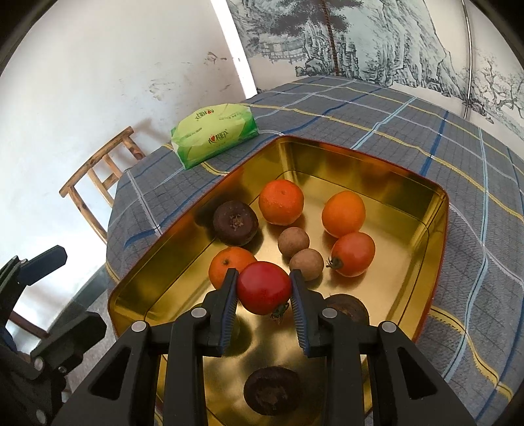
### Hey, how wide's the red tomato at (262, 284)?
1.2 inches

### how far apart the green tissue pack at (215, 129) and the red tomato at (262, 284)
10.0 inches

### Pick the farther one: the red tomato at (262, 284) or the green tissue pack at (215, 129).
The green tissue pack

